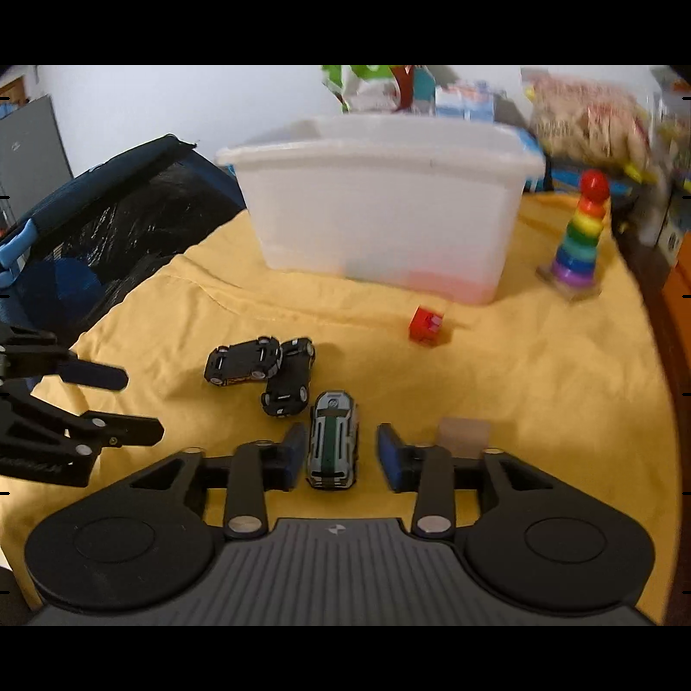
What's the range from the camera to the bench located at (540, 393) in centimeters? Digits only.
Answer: 19.4
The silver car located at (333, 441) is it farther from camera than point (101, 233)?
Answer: no
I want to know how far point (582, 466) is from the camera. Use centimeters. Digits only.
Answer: 15.2
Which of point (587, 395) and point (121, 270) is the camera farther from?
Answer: point (121, 270)
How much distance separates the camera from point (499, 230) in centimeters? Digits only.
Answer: 20.8
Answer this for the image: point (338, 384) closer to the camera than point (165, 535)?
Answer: no
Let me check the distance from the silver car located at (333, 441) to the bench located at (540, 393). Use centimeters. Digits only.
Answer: 15.1
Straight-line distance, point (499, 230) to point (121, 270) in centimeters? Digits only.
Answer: 90.7
